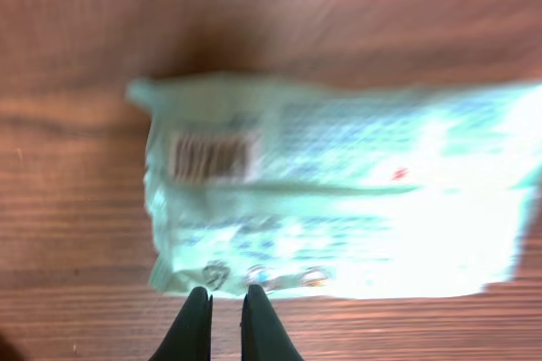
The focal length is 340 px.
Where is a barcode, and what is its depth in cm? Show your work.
Location: (211, 157)
Opposite edges: (171, 157), (256, 157)
Apparent size = 256 - 171 = 85 px
Physical size ~ 3.0 cm
Distance from the camera = focal length * physical size / apparent size = 340 * 3.0 / 85 = 12.0 cm
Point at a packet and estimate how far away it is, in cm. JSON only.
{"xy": [331, 191], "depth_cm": 12.1}
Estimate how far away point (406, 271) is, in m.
0.137
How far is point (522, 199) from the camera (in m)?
0.128
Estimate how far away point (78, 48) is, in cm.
11.0
